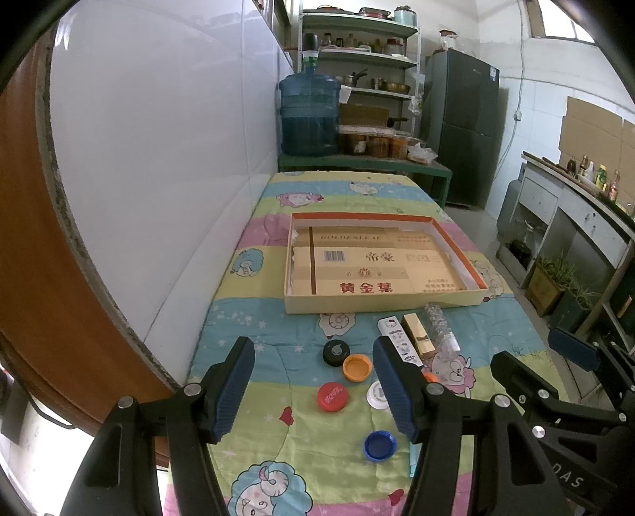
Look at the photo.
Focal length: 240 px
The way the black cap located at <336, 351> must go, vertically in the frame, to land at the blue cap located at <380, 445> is down.
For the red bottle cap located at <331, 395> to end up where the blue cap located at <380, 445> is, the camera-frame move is 43 mm right, 40 mm down and 37 mm back.
